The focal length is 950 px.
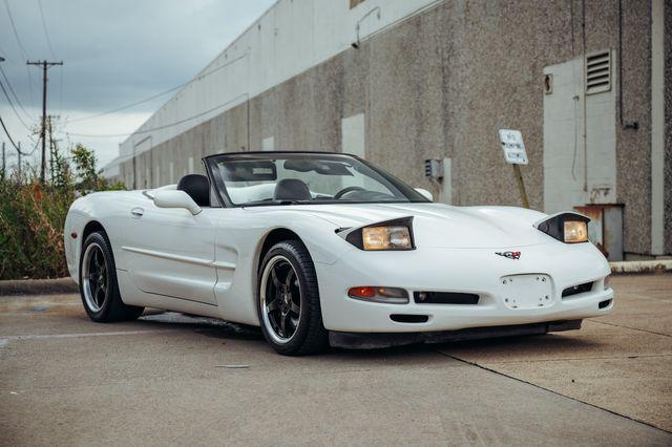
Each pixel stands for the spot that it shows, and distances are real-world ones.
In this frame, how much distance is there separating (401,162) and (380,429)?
16.0m

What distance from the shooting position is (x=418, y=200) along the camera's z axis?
6.16 metres

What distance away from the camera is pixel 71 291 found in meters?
9.55

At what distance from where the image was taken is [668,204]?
37.1ft

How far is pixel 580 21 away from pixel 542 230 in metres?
8.36

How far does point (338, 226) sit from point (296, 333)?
611 mm

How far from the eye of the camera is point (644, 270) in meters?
10.4

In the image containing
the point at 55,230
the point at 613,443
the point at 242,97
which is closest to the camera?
the point at 613,443

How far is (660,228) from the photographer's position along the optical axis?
450 inches

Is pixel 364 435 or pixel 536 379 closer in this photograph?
pixel 364 435

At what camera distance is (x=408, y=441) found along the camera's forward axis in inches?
128

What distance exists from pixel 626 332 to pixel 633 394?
191 cm

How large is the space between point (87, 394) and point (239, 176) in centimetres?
228

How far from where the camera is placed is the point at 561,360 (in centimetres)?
478

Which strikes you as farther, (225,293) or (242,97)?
(242,97)

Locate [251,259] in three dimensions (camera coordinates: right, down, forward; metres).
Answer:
(-0.49, 0.21, 5.44)

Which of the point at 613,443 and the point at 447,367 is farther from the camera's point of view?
the point at 447,367

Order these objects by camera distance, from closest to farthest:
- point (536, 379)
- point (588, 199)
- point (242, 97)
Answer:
point (536, 379)
point (588, 199)
point (242, 97)

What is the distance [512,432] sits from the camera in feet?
10.9

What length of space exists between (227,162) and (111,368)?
1882 mm

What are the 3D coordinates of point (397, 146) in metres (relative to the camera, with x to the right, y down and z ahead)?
(1.26, -1.58, 19.34)

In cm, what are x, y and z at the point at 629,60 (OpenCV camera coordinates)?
(366, -203, 1178)

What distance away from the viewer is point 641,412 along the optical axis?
141 inches
